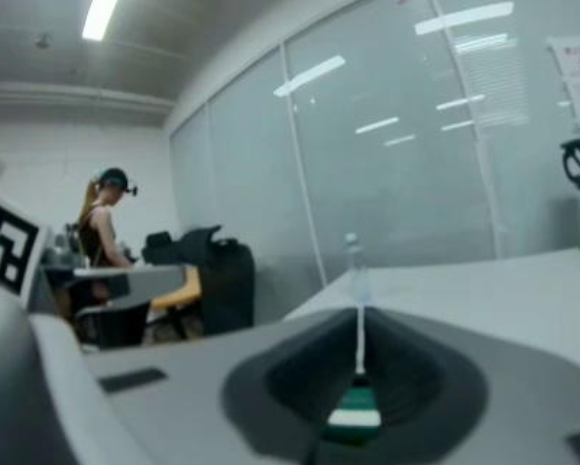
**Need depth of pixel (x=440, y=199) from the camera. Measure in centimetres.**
89.6 centimetres

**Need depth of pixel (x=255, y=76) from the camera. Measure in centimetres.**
161.6 centimetres

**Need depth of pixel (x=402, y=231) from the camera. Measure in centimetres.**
107.2 centimetres

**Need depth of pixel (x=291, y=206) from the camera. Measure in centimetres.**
158.2 centimetres

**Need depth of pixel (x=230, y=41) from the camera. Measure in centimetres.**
180.7 centimetres

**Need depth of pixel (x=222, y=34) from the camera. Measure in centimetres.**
189.8 centimetres

